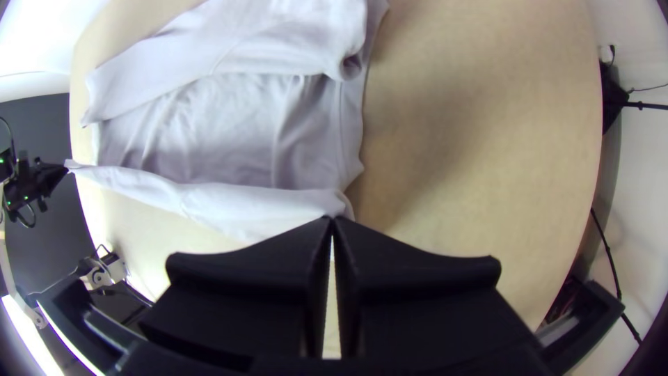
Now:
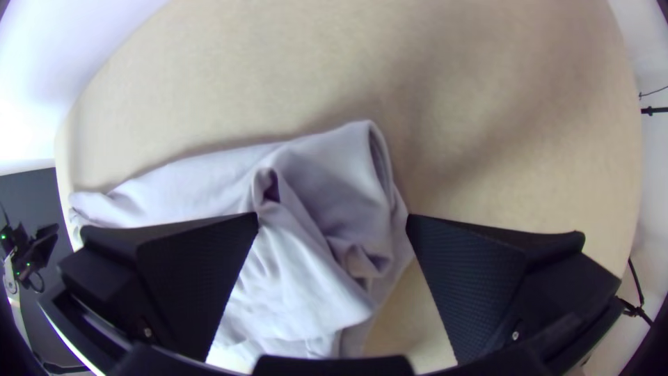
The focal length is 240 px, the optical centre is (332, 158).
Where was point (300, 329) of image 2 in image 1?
[325, 60]
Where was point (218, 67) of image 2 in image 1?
out of view
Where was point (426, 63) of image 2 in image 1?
out of view
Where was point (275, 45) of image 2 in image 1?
out of view
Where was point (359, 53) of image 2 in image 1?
out of view
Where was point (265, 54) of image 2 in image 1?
out of view
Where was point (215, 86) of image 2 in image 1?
out of view
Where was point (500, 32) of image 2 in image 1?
out of view
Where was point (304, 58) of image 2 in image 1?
out of view
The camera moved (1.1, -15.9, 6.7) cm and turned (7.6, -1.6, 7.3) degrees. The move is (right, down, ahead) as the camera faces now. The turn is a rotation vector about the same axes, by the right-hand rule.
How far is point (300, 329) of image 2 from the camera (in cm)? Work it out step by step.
In image 1: (325, 60)
Lens distortion: too large to triangulate
Depth ≈ 12.1 cm
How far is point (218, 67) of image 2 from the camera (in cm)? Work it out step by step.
In image 1: out of view, so can't triangulate
Depth ≈ 15.1 cm
